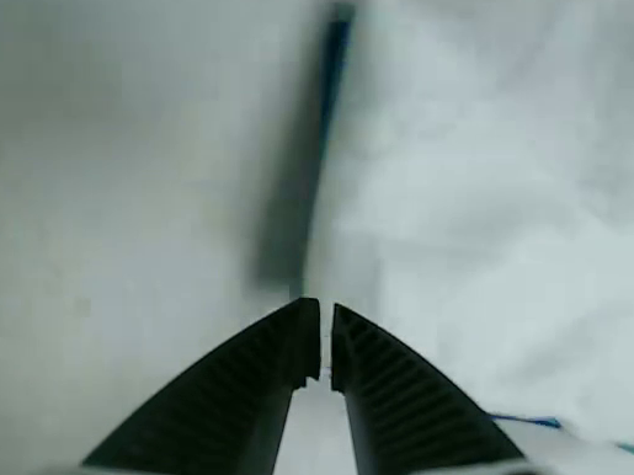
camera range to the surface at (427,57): 218 mm
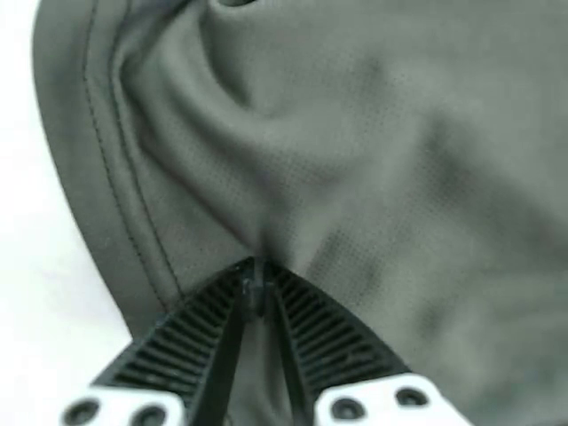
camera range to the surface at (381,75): 110 mm
